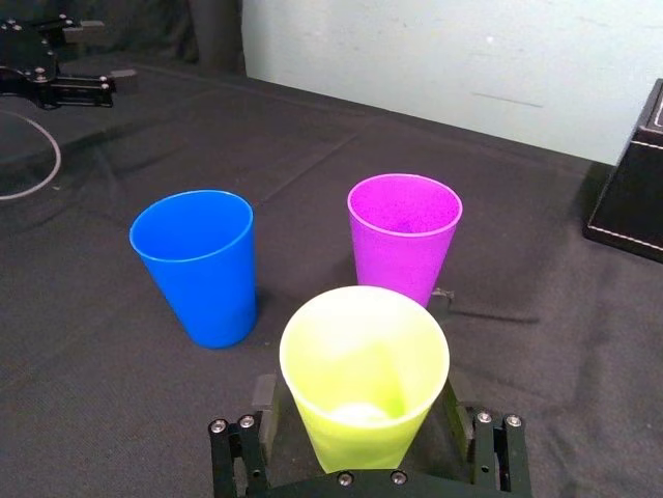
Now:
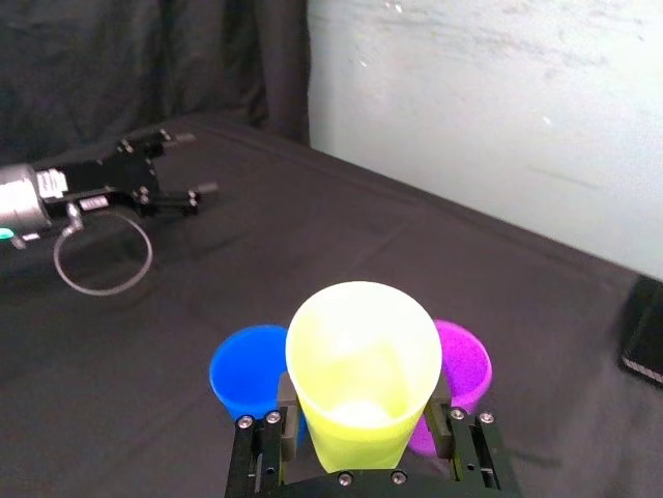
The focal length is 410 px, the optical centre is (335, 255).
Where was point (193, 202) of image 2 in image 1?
[105, 86]
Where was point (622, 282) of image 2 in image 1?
[578, 168]
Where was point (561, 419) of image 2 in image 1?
[534, 283]
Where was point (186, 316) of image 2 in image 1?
[110, 228]
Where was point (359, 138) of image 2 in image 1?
[301, 82]
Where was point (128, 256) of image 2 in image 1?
[37, 178]
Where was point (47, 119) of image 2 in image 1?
out of view
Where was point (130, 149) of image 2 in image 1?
[17, 28]
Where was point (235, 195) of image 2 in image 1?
[165, 119]
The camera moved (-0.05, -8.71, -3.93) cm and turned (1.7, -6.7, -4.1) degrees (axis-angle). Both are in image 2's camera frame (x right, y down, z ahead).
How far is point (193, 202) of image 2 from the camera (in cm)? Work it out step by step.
Match in image 1: (105, 86)
Lens distortion: small
Corrected for the turn = (105, 86) rotated by (-1.7, 6.7, 4.1) degrees = (178, 95)
Disparity in y = 95 - 202 = -107 px
Pixels from centre = 95 - 255 = -160 px
Depth = (focal length * move down - pixels from centre * move ahead) / disparity = (410 * (-8.71) - (-160) * (-3.93)) / (-107) = (-3571.1 - 628.8) / (-107) = -4199.9 / (-107) = 39.3 cm
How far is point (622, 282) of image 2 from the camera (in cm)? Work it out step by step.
Match in image 1: (578, 168)
Lens distortion: small
Corrected for the turn = (578, 168) rotated by (-1.7, 6.7, 4.1) degrees = (652, 195)
Disparity in y = 195 - 282 = -87 px
Pixels from centre = 195 - 255 = -60 px
Depth = (focal length * move down - pixels from centre * move ahead) / disparity = (410 * (-8.71) - (-60) * (-3.93)) / (-87) = (-3571.1 - 235.8) / (-87) = -3806.9 / (-87) = 43.8 cm
